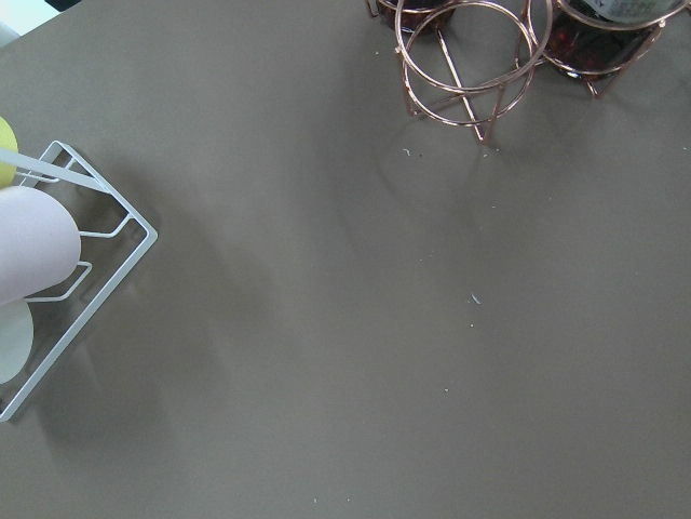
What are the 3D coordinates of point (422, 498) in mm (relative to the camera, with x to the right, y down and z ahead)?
(59, 181, 385)

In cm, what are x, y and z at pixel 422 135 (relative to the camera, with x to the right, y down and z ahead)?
(6.1, -10.1, 40.0)

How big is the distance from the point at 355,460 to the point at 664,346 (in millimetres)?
243

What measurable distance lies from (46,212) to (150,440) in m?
0.208

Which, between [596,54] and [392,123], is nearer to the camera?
[596,54]

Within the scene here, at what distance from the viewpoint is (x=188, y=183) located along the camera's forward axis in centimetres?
43.5

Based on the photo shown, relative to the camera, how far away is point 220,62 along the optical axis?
435 mm

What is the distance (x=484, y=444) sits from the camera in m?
0.378

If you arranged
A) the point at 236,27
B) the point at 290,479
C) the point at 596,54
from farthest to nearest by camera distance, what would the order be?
the point at 236,27, the point at 290,479, the point at 596,54

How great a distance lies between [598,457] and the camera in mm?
362

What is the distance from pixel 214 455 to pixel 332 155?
0.877ft

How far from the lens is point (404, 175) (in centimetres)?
40.1

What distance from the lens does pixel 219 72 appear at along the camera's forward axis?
0.435 m

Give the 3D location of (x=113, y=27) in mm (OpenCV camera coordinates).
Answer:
(-212, -214, 457)

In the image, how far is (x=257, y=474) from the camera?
410mm

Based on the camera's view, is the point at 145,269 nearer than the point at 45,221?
No

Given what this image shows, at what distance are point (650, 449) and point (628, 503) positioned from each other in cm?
4.2

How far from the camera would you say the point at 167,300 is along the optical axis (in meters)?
0.433

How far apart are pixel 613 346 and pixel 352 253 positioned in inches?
8.08

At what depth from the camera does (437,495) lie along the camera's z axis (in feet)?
1.255

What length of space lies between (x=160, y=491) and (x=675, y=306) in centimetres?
43.1

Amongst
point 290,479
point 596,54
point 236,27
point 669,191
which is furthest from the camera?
point 236,27
